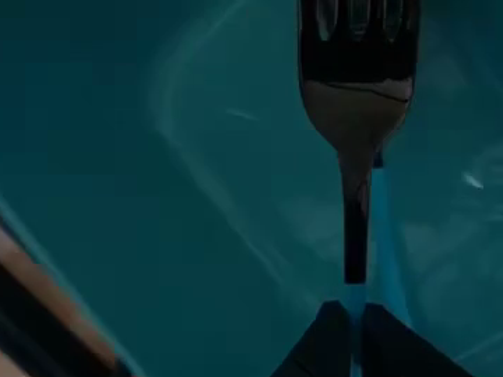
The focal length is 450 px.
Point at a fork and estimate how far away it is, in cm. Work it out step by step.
Position in the image: (354, 64)
Endpoints: (350, 284), (358, 33)
Apparent span = √((358 − 350)² + (284 − 33)²) = 251 px
Physical span ≈ 5.3 cm
Distance = focal length × physical span ÷ apparent span = 450 × 5.3 ÷ 251 = 9.5 cm
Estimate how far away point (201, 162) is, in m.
0.182
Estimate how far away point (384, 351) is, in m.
0.079
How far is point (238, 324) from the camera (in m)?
0.171
